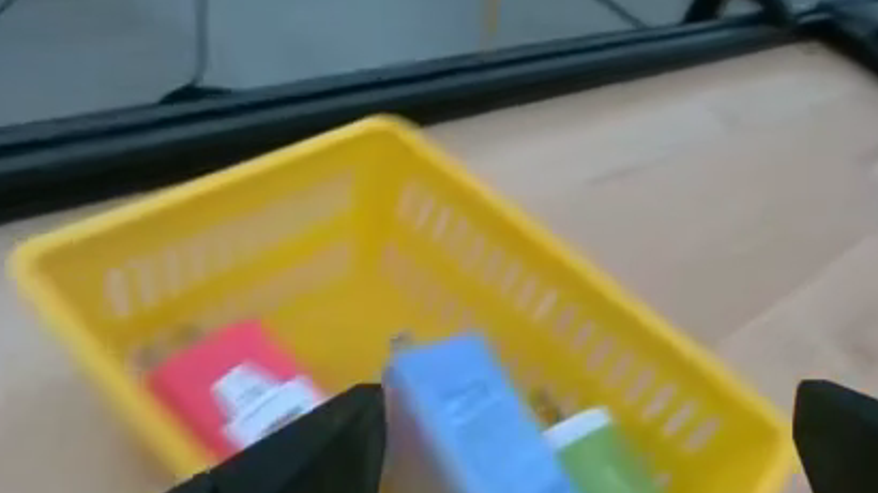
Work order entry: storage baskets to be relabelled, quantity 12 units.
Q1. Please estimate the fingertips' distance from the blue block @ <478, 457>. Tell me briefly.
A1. I estimate 55 mm.

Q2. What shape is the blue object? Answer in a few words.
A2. A rectangular box shape

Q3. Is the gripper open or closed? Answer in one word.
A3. Open

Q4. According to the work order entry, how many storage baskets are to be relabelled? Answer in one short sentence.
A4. The work order lists 12 units to be relabelled.

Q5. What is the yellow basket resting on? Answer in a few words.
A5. A light wooden surface

